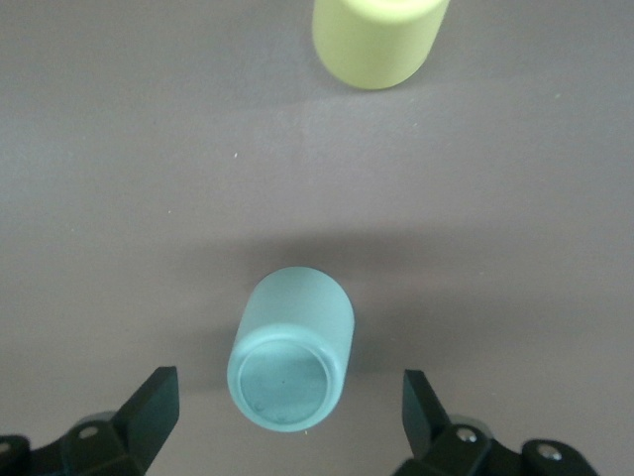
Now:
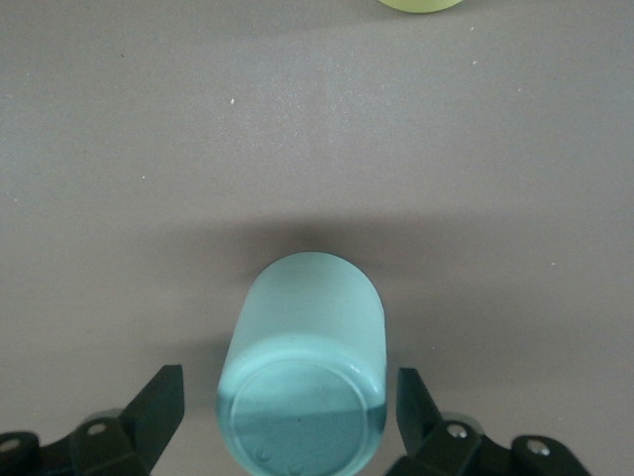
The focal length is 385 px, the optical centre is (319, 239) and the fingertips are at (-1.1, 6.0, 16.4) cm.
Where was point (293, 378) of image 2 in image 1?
[278, 353]
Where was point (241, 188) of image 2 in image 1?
[243, 219]
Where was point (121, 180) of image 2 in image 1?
[152, 214]
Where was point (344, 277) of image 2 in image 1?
[320, 285]
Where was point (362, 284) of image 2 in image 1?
[334, 290]
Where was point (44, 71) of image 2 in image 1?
[95, 135]
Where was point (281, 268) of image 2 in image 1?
[274, 279]
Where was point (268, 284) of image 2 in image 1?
[263, 290]
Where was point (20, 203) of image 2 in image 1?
[76, 232]
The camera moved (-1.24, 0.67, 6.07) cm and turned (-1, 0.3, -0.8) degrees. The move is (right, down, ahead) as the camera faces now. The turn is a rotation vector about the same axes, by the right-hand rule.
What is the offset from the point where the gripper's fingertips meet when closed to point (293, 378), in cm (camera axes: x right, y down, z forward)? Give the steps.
Match in image 1: (278, 353)
Lens distortion: small
With the camera's turn undone = (278, 353) rotated by (1, -0.3, 0.8) degrees = (275, 345)
Shift in y = 345 - 378 = -33 px
Pixels from centre = 345 - 239 = 106 px
Depth = (focal length * move down - pixels from centre * move ahead) / shift = (385 * 0.67 - 106 * 6.07) / (-33) = (257.95 - 643.42) / (-33) = -385.47 / (-33) = 11.7 cm
Right of the camera = (x - centre x) * depth / focal length = (293 - 319) * 11.7 / 385 = -0.8 cm
Down from the camera = (y - centre y) * depth / focal length = (378 - 239) * 11.7 / 385 = 4.2 cm
Offset = (right, down, depth) - fingertips = (-0.8, 4.2, 11.7) - (-1.1, 6.0, 16.4) = (0.3, -1.8, -4.7) cm
If I closed now, would that point be between the fingertips? no
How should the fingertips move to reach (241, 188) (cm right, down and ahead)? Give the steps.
Match in image 1: (243, 219)
Lens distortion: small
With the camera's turn undone = (243, 219) rotated by (1, -0.3, 0.8) degrees = (241, 211)
Shift in y = 211 - 188 = 23 px
Pixels from centre = 211 - 239 = -28 px
Depth = (focal length * move down - pixels from centre * move ahead) / shift = (385 * 0.67 - (-28) * 6.07) / 23 = (257.95 - (-169.96)) / 23 = 427.91 / 23 = 18.6 cm
Right of the camera = (x - centre x) * depth / focal length = (241 - 319) * 18.6 / 385 = -3.8 cm
Down from the camera = (y - centre y) * depth / focal length = (188 - 239) * 18.6 / 385 = -2.5 cm
Offset = (right, down, depth) - fingertips = (-3.8, -2.5, 18.6) - (-1.1, 6.0, 16.4) = (-2.7, -8.5, 2.2) cm
If I closed now, would that point be between the fingertips? no
